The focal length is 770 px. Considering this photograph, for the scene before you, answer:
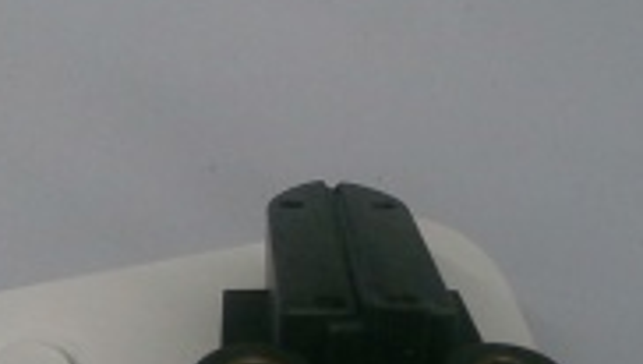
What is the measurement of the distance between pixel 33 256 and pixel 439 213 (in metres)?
0.08

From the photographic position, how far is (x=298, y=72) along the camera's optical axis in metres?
0.18

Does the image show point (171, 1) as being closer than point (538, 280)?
No

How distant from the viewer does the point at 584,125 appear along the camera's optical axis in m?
0.18

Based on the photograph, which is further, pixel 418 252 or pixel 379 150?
pixel 379 150

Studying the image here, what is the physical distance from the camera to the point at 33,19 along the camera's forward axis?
17.8 cm

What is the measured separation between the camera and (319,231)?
0.284 feet

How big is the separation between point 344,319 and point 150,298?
0.05 m

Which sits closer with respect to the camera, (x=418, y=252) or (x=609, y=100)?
(x=418, y=252)

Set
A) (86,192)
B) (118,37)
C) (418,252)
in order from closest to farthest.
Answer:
(418,252), (86,192), (118,37)

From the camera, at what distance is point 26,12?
179 mm

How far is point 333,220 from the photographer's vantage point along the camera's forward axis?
3.51 inches

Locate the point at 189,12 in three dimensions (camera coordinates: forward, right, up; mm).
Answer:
(185, -32, 41)

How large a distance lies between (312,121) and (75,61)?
0.06 metres

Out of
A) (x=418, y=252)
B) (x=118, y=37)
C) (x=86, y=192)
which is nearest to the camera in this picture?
(x=418, y=252)

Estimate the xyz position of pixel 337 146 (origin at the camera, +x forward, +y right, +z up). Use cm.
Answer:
(17.1, 0.3, 0.8)

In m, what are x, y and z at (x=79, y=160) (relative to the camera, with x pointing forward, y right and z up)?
(0.159, -0.052, 0.004)

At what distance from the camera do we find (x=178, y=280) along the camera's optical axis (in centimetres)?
11.5

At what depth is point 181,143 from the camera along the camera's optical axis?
16.5 centimetres

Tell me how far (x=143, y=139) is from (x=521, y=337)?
0.293 feet

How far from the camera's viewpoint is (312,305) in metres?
0.07

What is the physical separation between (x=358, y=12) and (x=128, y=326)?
4.32 inches

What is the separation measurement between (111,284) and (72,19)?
0.296ft
